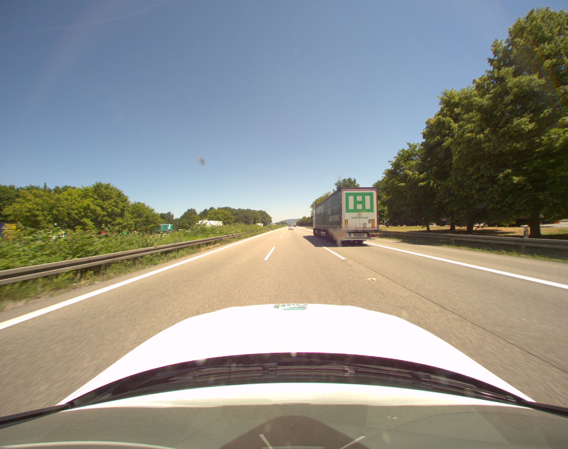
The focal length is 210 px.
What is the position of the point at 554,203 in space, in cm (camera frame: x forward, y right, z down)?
(1285, 1615, -118)

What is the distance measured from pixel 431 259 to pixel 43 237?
13394 mm

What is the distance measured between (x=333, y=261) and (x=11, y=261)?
923 cm

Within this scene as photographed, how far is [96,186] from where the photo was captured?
119 feet

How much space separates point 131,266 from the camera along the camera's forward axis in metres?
7.99

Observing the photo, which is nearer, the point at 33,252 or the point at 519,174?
the point at 33,252

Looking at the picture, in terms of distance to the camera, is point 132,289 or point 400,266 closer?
point 132,289

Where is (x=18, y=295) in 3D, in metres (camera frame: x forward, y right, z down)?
(4.75, -6.02, 1.60)

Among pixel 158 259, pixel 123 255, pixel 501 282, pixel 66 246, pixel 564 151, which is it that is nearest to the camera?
pixel 501 282

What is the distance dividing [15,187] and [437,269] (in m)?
81.7

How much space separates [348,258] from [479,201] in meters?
12.4

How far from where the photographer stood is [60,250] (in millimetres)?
6910

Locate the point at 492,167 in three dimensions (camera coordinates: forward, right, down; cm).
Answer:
(1412, 1355, -366)

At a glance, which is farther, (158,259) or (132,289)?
(158,259)

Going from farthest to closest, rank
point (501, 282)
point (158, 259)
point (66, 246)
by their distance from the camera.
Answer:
point (158, 259)
point (66, 246)
point (501, 282)

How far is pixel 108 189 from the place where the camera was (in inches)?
1452

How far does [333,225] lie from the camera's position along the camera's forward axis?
16838mm

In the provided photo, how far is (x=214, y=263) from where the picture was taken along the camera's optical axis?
9.05 meters

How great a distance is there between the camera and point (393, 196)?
28346 millimetres

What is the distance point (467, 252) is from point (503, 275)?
5591 millimetres

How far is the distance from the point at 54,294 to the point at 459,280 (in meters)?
10.0

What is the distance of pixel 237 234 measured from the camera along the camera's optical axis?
2541 centimetres

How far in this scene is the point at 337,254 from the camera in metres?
10.9
